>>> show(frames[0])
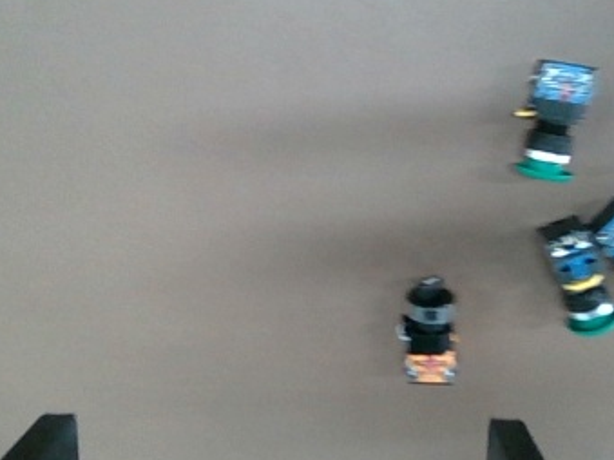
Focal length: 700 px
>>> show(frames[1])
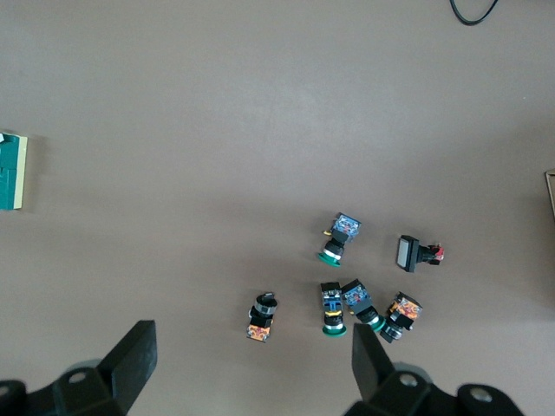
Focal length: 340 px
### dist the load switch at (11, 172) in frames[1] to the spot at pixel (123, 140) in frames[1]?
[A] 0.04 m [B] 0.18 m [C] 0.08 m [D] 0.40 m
[B] 0.18 m

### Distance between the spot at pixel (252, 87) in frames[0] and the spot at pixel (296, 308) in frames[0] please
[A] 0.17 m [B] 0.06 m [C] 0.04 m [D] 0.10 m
[A] 0.17 m

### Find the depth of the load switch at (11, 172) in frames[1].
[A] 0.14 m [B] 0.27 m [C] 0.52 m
[C] 0.52 m

